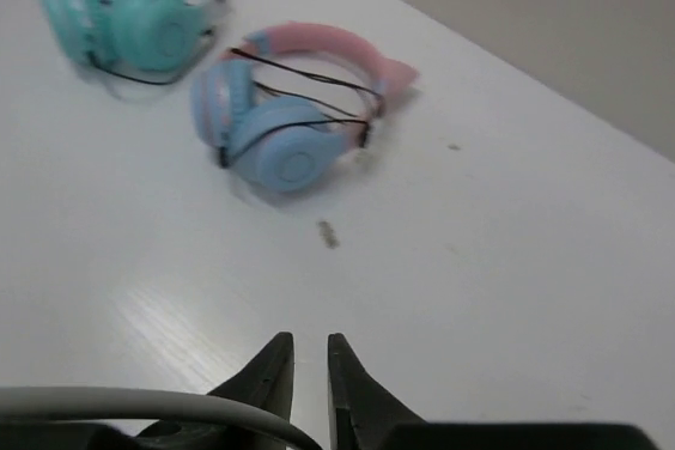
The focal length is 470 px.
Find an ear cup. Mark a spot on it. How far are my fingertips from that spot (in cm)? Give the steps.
Where the fingertips would meet: pixel (309, 343), depth ≈ 14.9 cm
Ear cup: pixel (156, 34), depth ≈ 45.8 cm
Ahead = object depth - fingertip depth = 45.8 - 14.9 = 30.9 cm
Right of the fingertips ≈ -16.3 cm
Down from the fingertips ≈ -26.4 cm
Straight-line distance = √(ahead² + right² + down²) = √(30.9² + (-16.3)² + (-26.4)²) = 43.8 cm
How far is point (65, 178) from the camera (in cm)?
44.9
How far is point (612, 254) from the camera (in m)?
0.44
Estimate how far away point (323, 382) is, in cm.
38.2
